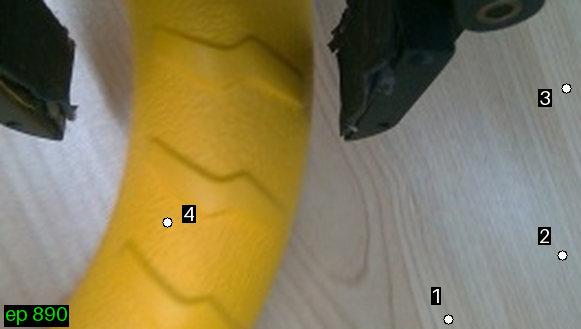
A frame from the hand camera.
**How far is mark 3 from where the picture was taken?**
14.9 centimetres

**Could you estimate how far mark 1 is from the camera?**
15.3 centimetres

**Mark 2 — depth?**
15.7 centimetres

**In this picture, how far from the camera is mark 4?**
9.4 centimetres

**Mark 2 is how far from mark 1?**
4.1 centimetres

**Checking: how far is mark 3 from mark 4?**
12.5 centimetres

